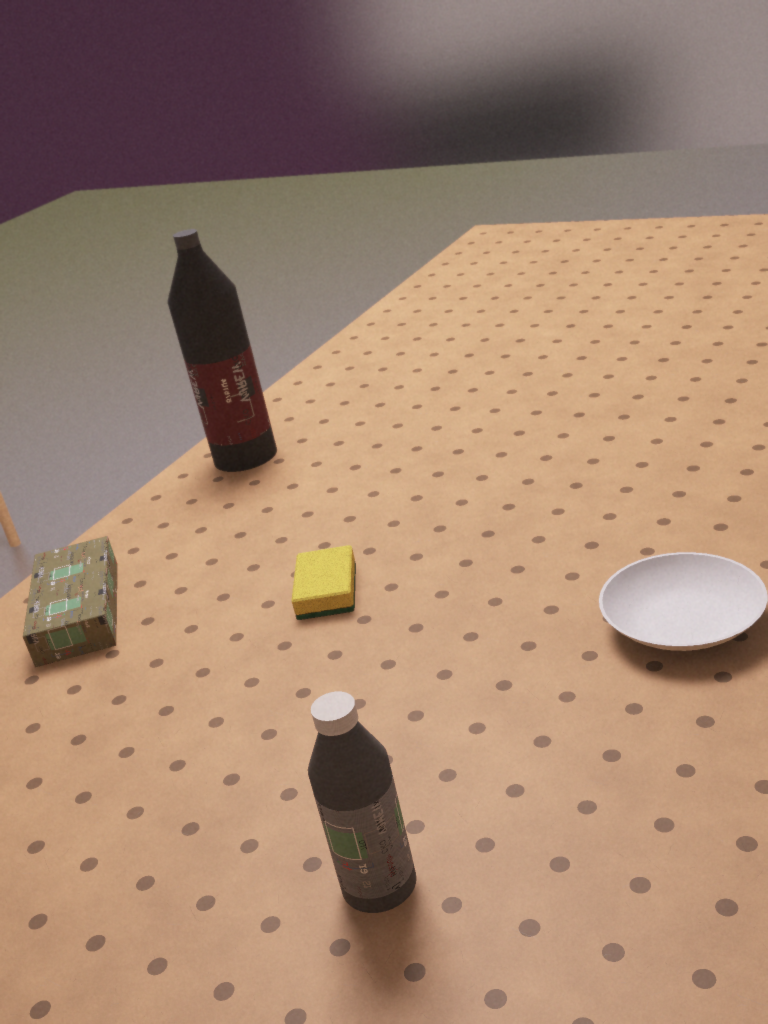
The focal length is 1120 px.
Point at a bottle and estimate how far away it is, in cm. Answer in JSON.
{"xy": [359, 808], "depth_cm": 75.7}
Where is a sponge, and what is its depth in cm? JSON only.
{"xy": [324, 583], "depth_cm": 115.7}
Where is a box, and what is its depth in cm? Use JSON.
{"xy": [72, 602], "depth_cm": 118.8}
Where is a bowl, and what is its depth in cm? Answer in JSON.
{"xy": [683, 600], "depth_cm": 105.5}
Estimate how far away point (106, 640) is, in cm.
116.9
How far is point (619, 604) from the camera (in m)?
1.051
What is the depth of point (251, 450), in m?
1.479
